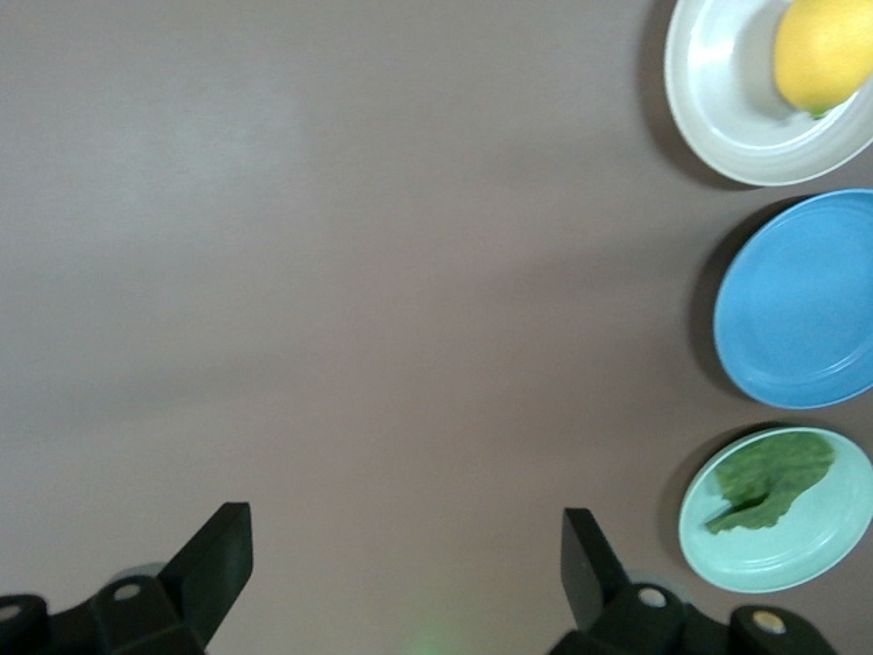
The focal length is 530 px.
Give me the range from the camera to the lemon. Answer in m. Reply in plain English.
Roughly 0.356 m from the viewpoint.
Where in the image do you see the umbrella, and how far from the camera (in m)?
I can't tell, because I don't see any umbrella.
